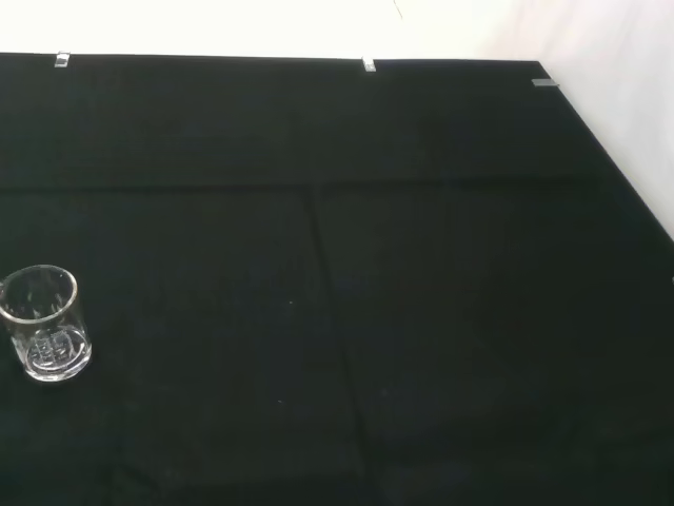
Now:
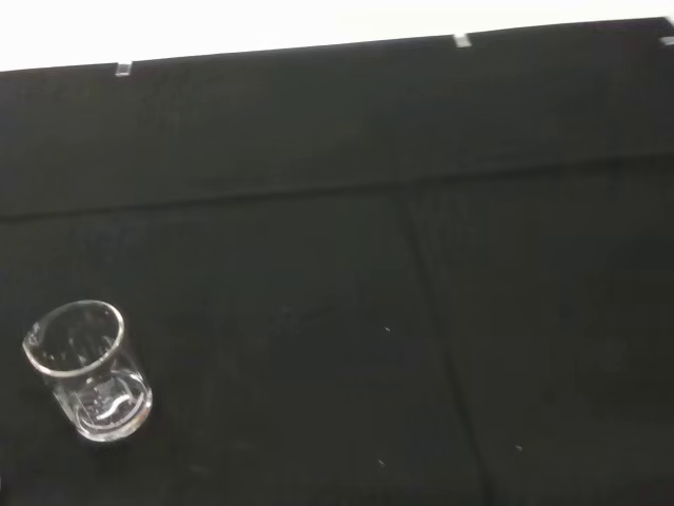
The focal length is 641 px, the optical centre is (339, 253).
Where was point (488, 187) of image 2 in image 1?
[380, 194]
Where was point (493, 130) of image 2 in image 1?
[388, 147]
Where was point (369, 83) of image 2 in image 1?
[287, 96]
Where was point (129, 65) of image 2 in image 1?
[66, 58]
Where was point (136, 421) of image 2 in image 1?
[76, 367]
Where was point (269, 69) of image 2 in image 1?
[199, 73]
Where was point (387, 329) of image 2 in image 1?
[289, 304]
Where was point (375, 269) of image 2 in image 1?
[283, 255]
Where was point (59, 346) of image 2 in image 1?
[19, 300]
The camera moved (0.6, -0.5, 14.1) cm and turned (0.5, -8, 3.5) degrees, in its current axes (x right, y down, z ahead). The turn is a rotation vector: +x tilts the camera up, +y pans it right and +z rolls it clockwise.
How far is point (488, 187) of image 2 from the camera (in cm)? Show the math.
Same point in image 1: (380, 194)
Lens distortion: small
Without the rotation = (380, 194) rotated by (-0.5, 8, -3.5) degrees = (468, 193)
Shift in x = 468 - 488 = -20 px
Pixels from centre = 468 - 339 = 129 px
Depth = (focal length * move right - pixels from centre * move ahead) / shift = (641 * 0.6 - 129 * 14.1) / (-20) = (384.6 - 1818.9) / (-20) = -1434.3 / (-20) = 71.7 cm
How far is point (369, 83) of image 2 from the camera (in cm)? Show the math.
Same point in image 1: (287, 96)
Lens distortion: small
Without the rotation = (287, 96) rotated by (-0.5, 8, -3.5) degrees = (367, 103)
Shift in y = 103 - 83 = 20 px
Pixels from centre = 103 - 253 = -150 px
Depth = (focal length * move down - pixels from centre * move ahead) / shift = (641 * (-0.5) - (-150) * 14.1) / 20 = (-320.5 - (-2115)) / 20 = 1794.5 / 20 = 89.7 cm
